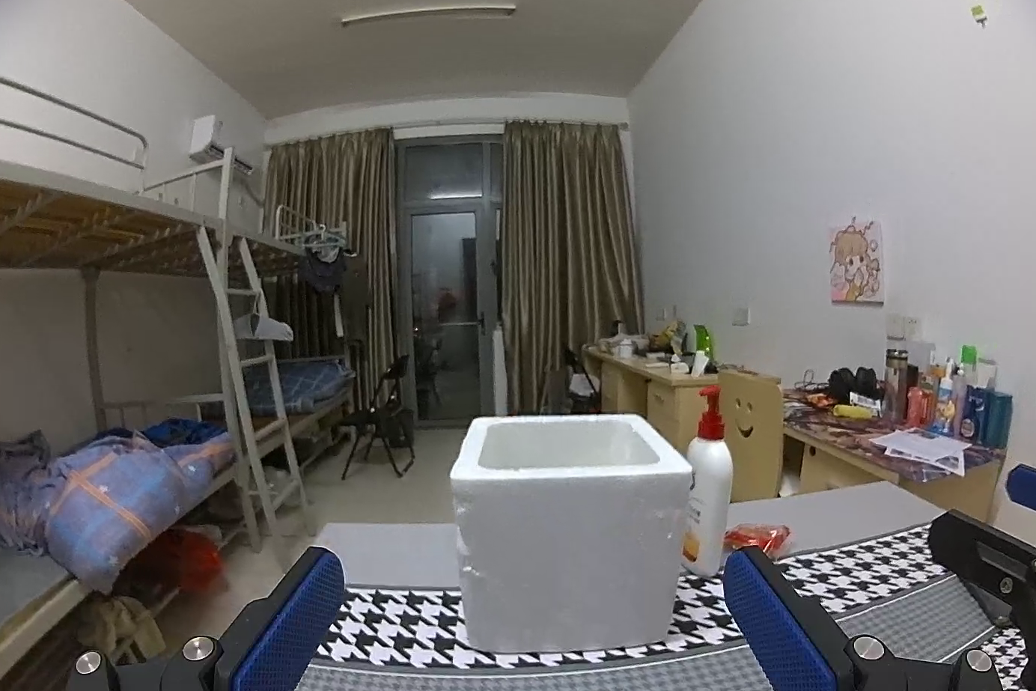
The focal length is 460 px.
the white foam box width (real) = 163 millimeters.
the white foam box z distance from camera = 315 millimeters.
